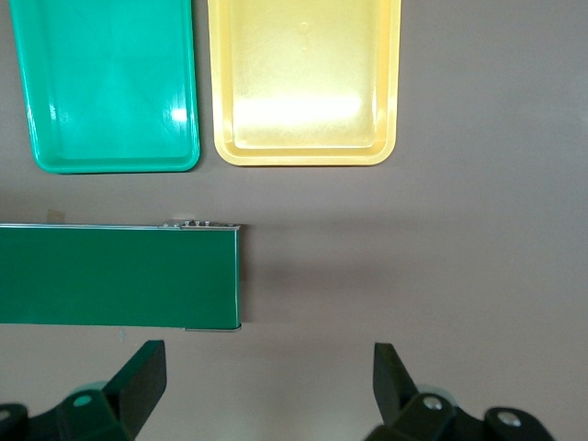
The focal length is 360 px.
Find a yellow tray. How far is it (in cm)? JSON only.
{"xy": [305, 69], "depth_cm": 52.1}
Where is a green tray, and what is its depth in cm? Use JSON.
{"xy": [108, 80], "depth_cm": 53.0}
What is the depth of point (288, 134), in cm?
54.1
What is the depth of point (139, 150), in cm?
54.7
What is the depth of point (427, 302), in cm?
58.4
